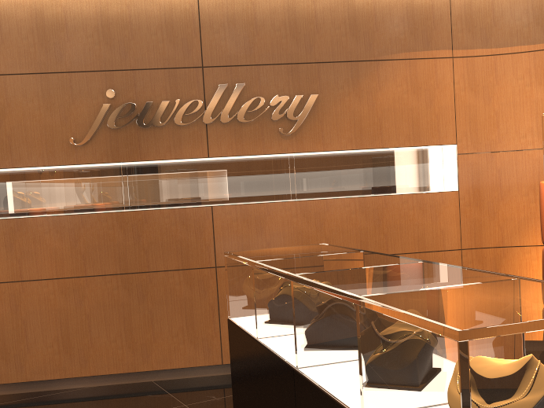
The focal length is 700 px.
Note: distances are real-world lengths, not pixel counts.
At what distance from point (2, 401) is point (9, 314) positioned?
686 millimetres

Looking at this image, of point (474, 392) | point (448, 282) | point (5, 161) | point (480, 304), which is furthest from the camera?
point (5, 161)

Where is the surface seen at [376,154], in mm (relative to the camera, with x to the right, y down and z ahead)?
(894, -424, 5974)

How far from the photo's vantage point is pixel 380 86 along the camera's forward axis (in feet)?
19.6

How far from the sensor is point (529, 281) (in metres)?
2.13

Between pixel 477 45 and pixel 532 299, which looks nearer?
pixel 532 299

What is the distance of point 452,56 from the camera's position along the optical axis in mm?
6013

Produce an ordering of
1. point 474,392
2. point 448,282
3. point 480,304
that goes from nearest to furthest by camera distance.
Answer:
point 474,392 → point 480,304 → point 448,282

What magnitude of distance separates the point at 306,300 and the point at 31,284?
3848 millimetres

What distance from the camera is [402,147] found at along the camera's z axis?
5990 millimetres

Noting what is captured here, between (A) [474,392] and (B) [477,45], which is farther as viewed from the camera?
(B) [477,45]

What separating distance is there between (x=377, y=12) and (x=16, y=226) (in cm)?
348

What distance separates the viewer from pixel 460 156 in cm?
603

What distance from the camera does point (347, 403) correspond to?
7.15 ft

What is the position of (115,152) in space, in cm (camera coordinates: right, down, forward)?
(-128, -42, 578)

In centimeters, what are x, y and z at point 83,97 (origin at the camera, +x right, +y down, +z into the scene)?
(-152, -86, 575)

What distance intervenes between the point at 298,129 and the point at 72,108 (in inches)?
72.8

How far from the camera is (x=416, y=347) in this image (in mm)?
1698

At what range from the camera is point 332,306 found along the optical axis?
226 cm

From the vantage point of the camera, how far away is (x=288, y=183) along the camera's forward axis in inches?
233

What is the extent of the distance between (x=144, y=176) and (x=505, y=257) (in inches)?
125

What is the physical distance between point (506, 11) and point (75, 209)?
400cm
